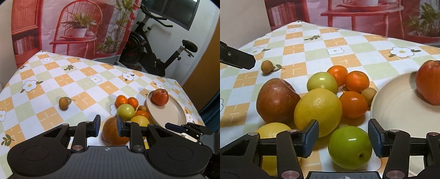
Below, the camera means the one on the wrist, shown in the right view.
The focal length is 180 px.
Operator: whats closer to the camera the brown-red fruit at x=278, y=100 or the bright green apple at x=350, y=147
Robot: bright green apple
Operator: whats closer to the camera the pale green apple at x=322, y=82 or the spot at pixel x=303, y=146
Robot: spot at pixel x=303, y=146
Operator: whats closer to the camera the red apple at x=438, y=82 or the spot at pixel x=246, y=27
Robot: red apple at x=438, y=82
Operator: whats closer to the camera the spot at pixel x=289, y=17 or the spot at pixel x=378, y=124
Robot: spot at pixel x=378, y=124
